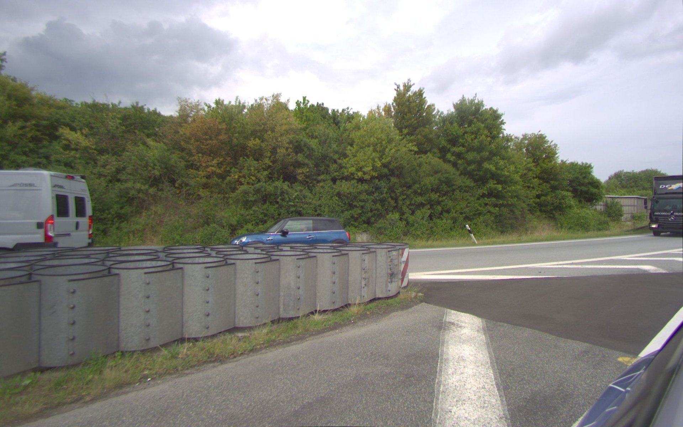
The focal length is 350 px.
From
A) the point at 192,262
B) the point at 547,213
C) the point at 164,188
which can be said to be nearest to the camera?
the point at 192,262

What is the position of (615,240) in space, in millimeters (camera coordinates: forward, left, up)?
(17890, -14116, -1517)

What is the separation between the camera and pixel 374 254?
5.78 m

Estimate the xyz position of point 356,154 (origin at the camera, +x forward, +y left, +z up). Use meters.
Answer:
(21.93, -1.19, 3.27)

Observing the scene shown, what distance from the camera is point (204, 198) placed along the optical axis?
1767cm

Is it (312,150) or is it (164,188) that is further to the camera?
(312,150)

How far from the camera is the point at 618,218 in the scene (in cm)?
3402

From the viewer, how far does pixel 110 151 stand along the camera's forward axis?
19.5 metres

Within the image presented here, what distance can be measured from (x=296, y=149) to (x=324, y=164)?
7.86 ft

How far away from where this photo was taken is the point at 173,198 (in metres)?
18.1

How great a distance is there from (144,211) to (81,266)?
52.7 feet

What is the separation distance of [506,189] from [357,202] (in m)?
11.9

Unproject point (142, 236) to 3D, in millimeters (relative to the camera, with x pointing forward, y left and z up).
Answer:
(16357, 9032, -1208)

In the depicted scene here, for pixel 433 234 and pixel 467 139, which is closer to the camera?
pixel 433 234

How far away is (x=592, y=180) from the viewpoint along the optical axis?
3055cm

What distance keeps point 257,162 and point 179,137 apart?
16.6 feet

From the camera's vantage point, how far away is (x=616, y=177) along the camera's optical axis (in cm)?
6544

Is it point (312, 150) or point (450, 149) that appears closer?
point (312, 150)

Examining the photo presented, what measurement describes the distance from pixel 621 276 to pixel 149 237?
1746 cm

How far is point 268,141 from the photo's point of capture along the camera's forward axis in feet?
64.0

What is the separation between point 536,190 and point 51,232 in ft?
98.4

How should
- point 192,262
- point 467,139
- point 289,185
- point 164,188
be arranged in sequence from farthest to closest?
point 467,139 > point 289,185 > point 164,188 > point 192,262

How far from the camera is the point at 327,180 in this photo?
2039 cm
